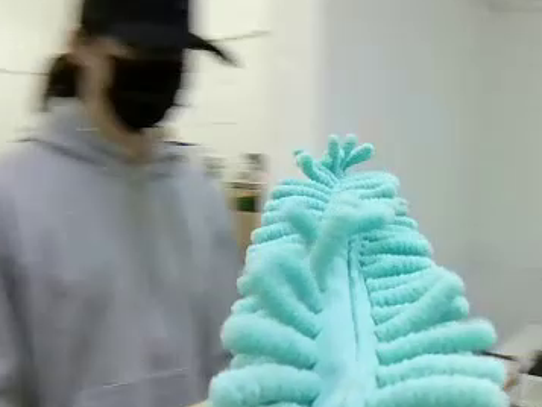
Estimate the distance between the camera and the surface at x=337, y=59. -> 215 cm.
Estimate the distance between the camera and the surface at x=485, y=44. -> 325 cm.
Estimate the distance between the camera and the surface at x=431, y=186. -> 288 cm.
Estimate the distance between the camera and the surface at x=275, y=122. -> 222 cm.
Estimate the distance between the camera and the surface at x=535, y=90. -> 307 cm.
